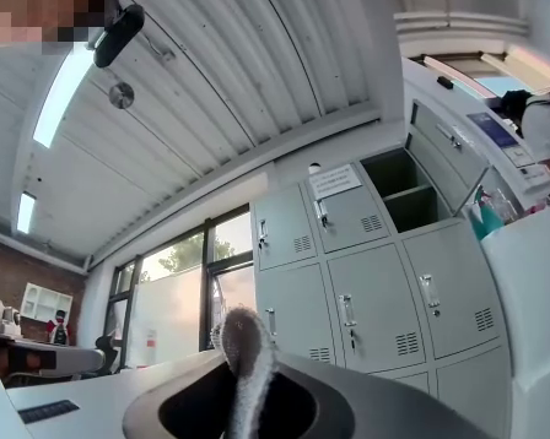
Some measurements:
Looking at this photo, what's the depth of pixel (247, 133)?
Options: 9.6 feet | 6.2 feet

6.2 feet

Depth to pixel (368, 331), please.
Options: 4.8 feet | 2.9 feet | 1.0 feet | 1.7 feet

1.7 feet

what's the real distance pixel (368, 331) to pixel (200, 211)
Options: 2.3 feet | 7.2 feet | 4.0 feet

7.2 feet

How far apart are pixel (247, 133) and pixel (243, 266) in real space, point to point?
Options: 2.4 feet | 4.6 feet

4.6 feet

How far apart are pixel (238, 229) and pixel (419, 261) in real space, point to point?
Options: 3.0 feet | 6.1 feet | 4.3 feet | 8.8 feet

6.1 feet

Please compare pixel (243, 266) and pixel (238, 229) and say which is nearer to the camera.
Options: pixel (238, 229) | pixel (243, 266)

pixel (243, 266)

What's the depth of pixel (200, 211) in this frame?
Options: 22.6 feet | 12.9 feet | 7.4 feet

7.4 feet

